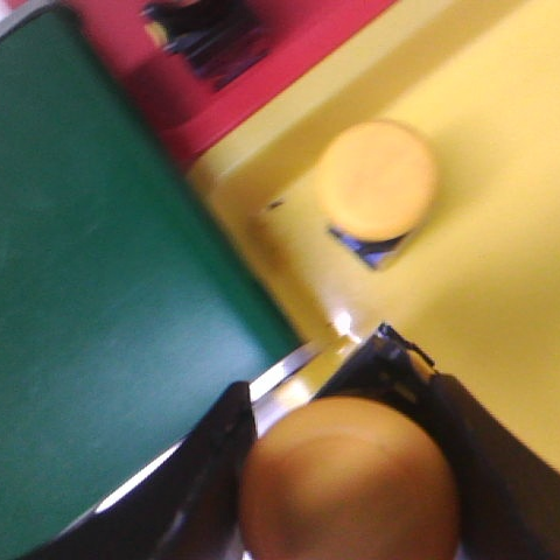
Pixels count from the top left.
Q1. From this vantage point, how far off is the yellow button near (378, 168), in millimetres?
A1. 182

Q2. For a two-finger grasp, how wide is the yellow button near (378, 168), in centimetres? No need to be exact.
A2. 4

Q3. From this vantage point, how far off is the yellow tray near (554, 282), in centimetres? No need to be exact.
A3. 25

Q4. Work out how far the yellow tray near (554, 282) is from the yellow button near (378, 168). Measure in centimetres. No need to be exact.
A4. 11

